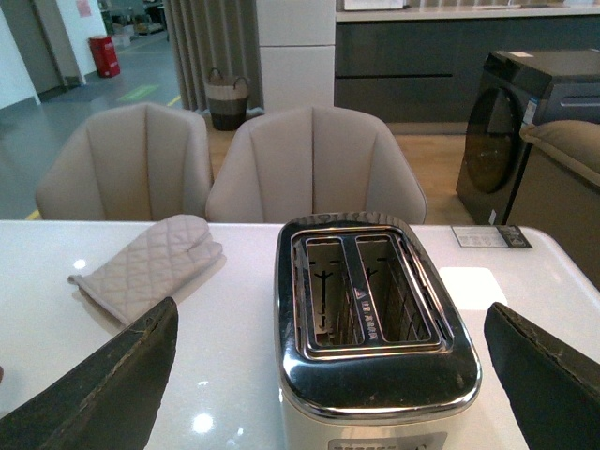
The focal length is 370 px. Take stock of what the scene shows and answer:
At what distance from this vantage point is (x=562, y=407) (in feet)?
0.244

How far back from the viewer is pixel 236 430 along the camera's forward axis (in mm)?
417

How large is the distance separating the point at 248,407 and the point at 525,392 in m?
0.412

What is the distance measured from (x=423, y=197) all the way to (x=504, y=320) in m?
0.783

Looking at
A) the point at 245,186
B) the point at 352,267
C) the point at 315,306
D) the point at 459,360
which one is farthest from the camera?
the point at 245,186

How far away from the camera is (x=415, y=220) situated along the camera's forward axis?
83.3cm

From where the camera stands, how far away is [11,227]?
2.593 ft

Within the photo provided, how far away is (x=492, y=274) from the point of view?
63.6 cm

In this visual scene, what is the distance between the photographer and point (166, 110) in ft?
3.075

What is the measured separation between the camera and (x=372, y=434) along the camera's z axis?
257 millimetres

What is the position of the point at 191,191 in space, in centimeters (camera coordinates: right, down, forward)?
(-25.8, -9.0, 88.8)

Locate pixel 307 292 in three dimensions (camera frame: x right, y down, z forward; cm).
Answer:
(0.6, 5.6, 33.2)

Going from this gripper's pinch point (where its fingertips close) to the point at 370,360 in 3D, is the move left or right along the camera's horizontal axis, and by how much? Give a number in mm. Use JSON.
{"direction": "right", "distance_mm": 43}

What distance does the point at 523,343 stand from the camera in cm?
8.4

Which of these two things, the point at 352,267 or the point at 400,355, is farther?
the point at 352,267

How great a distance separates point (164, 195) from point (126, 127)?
0.195 metres

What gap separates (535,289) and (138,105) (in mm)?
970

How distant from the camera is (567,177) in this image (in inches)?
53.38

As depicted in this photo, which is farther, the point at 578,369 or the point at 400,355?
the point at 400,355

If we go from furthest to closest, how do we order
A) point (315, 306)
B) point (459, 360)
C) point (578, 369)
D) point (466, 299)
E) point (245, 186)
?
point (245, 186) → point (466, 299) → point (315, 306) → point (459, 360) → point (578, 369)

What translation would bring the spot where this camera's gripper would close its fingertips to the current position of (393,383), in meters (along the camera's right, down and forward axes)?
(0.056, 0.083, 0.154)

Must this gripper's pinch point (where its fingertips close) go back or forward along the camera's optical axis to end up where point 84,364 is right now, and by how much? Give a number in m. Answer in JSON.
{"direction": "back", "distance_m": 0.028}

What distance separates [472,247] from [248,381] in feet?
1.566

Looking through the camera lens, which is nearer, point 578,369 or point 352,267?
point 578,369

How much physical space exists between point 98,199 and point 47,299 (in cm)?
45.7

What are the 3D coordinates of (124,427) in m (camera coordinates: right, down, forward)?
(-0.035, 0.040, 0.075)

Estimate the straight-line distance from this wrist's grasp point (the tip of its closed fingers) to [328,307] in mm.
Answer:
337
